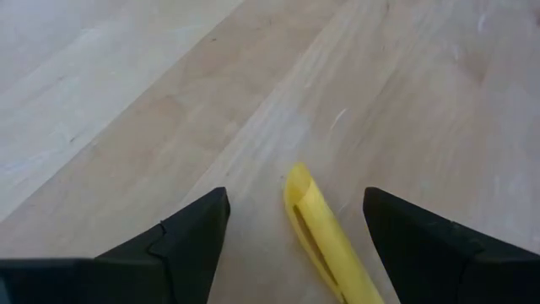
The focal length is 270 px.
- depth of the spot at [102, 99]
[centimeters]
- 12.0cm
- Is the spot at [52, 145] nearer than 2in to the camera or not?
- No
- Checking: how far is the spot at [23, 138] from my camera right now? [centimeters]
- 10.9cm
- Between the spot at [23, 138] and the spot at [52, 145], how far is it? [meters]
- 0.012m
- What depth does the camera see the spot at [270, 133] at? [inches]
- 4.9in
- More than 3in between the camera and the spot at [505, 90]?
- Yes
